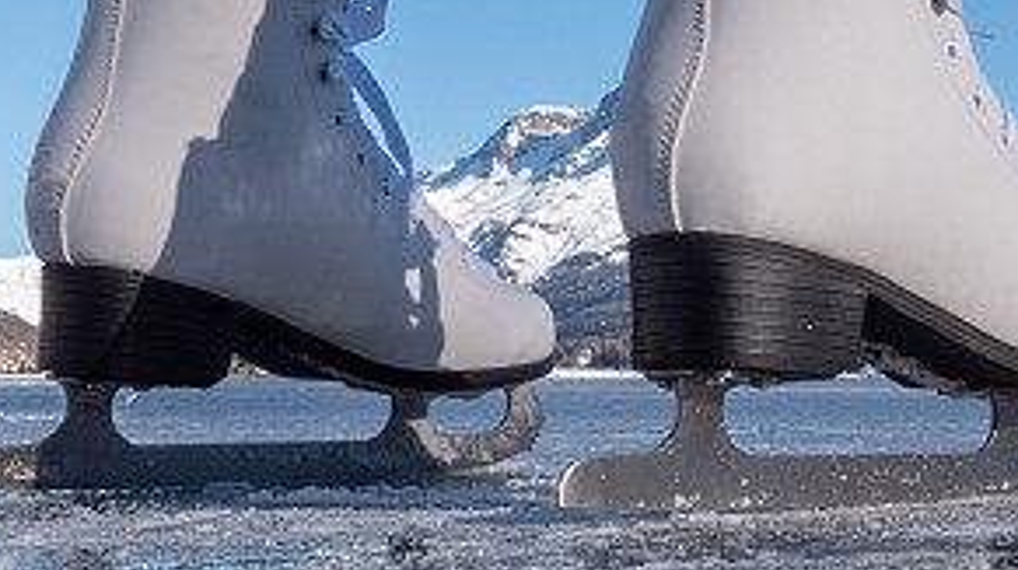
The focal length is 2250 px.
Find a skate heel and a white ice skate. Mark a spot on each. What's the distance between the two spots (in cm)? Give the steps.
Skate heel: pixel (739, 309), depth ~ 75.5 cm
White ice skate: pixel (848, 176), depth ~ 76.4 cm
Gap across the image ~ 5.8 cm
Depth gap = 76.4 - 75.5 = 0.9 cm
Total distance = sqrt(gap across the image**2 + depth gap**2) = sqrt(5.8**2 + 0.9**2) = 5.9 cm
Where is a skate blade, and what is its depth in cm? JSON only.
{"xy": [236, 463], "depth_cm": 101.1}
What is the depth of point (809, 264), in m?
0.77
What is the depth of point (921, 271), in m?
0.80
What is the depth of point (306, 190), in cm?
92.6
